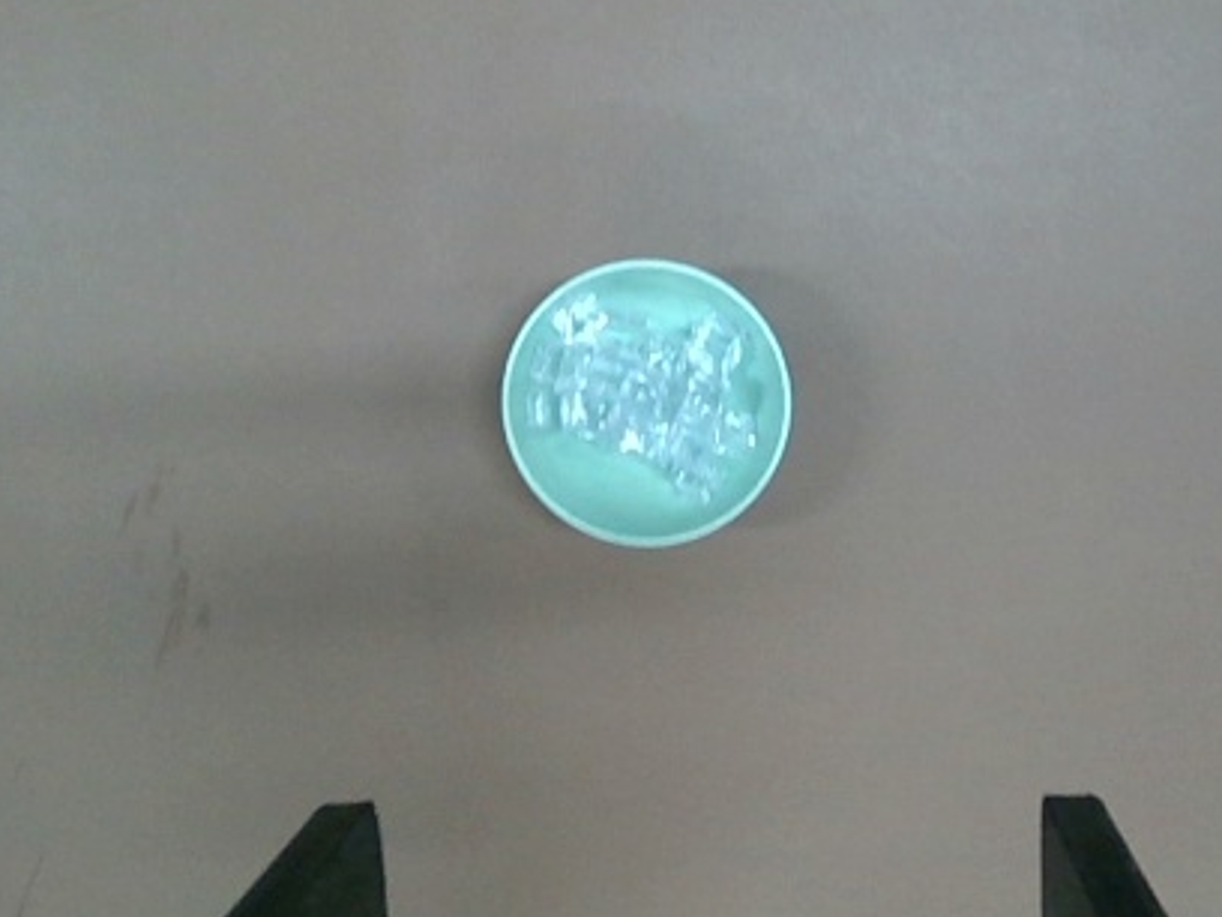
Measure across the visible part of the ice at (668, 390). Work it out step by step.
Physical span ≈ 10.7 cm
Edge pixels: (555, 339), (757, 430)
Apparent span = √((757 − 555)² + (430 − 339)²) = 222 px
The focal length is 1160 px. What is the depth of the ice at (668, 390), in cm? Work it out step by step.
Distance from the camera = focal length × physical span / apparent span = 1160 × 10.7 / 222 = 55.9 cm
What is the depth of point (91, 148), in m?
0.561
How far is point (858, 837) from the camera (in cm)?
63.2
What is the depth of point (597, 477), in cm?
57.1
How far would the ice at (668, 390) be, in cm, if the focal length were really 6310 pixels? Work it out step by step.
Distance from the camera = focal length × physical span / apparent span = 6310 × 10.7 / 222 = 304.1 cm
